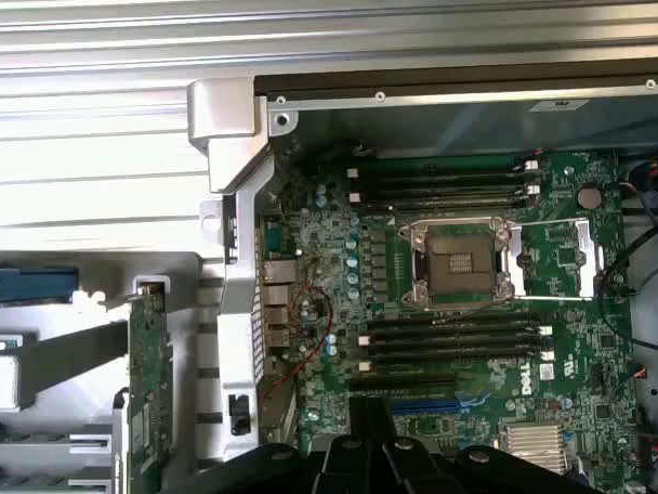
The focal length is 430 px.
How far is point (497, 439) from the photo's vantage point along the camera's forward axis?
353 millimetres

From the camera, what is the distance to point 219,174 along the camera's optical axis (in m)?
0.216

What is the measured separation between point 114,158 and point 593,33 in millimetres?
450

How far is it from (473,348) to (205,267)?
0.244 meters

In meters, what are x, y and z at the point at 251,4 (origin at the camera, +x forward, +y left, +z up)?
(0.390, 0.071, 0.223)

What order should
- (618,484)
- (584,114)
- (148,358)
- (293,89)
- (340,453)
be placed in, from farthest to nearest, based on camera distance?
(618,484) > (148,358) > (584,114) > (293,89) > (340,453)

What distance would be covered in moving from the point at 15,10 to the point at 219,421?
424 mm

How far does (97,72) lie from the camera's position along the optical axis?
39.3 cm

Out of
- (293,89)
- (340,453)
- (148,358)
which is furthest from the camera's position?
(148,358)

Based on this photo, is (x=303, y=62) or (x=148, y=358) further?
(x=303, y=62)

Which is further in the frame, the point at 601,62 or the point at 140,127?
the point at 140,127

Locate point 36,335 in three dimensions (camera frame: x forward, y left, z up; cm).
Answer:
(37.2, 25.7, -7.7)

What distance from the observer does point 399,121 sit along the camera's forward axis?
26.0cm

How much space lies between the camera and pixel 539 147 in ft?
1.146

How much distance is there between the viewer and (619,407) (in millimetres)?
353

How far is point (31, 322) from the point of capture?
372 millimetres

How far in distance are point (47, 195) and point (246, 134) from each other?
0.279m

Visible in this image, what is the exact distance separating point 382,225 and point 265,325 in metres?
0.127

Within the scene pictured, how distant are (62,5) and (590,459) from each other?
621mm

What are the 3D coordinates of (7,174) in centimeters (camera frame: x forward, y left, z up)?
(39.0, 29.6, 6.6)

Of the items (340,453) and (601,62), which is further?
(601,62)

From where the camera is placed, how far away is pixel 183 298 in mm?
362

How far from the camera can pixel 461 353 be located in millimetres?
355
